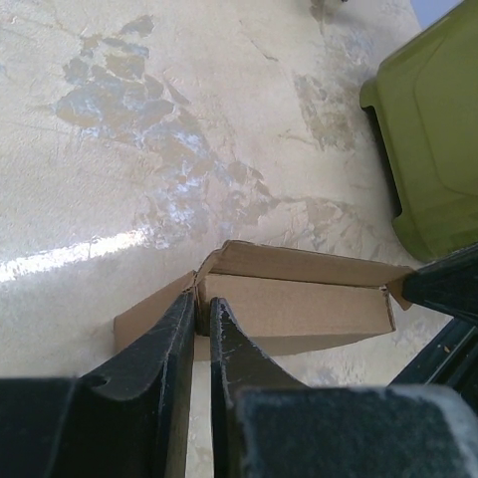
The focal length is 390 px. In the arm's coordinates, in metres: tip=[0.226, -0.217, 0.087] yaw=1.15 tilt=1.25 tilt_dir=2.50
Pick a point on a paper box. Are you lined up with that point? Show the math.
Paper box: at (298, 304)
Where the gripper would land if lowered vertically: (123, 328)
Offset right in the picture: about 0.049 m
Offset up in the picture: about 0.006 m
Picture right, in the arm's axes = (cos(yaw), sin(yaw)) = (cos(1.15), sin(1.15)) = (0.408, 0.913)
Picture up, in the arm's axes = (-sin(yaw), cos(yaw)) = (-0.913, 0.408)
Move = offset right * picture right + offset up * picture up = 0.049 * (0.408, 0.913) + 0.006 * (-0.913, 0.408) = (0.015, 0.047) m
Goal = tip + move = (0.226, -0.217) + (0.015, 0.047) = (0.241, -0.170) m
Length of the move = sqrt(0.015^2 + 0.047^2) = 0.049 m
Lined up (within 0.02 m)? 0.049 >= 0.02, so no
